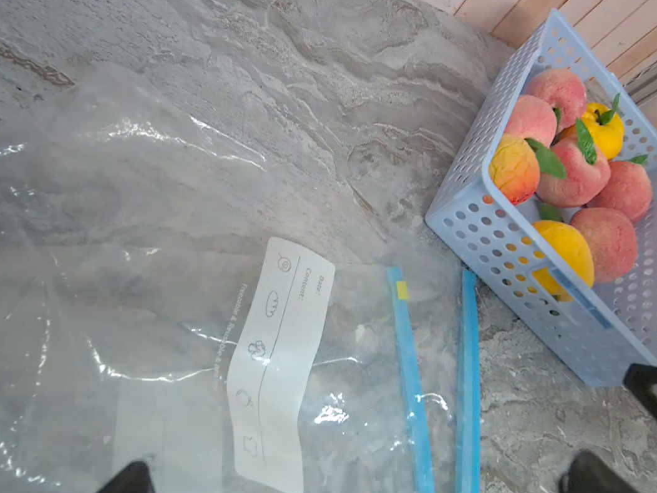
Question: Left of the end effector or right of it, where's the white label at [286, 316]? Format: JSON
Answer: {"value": "left"}

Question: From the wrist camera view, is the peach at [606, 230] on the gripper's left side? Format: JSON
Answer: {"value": false}

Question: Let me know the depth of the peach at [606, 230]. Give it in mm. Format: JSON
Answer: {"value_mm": 416}

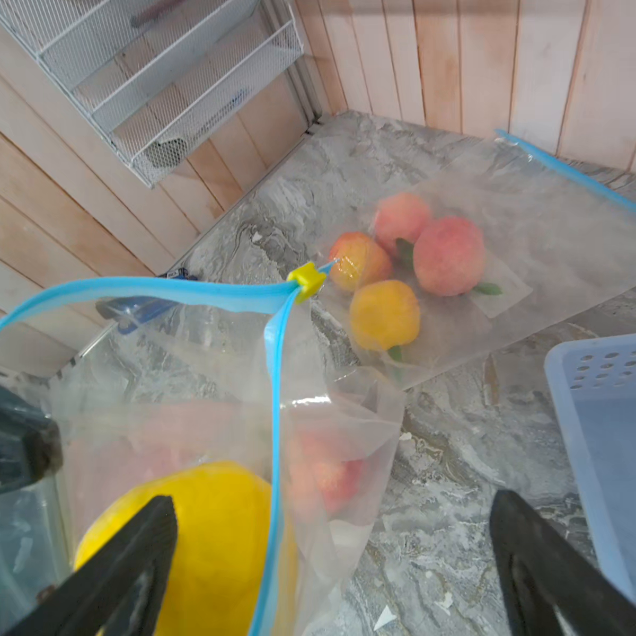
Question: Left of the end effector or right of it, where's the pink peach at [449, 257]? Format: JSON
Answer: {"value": "right"}

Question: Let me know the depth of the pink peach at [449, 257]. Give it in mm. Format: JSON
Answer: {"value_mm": 365}

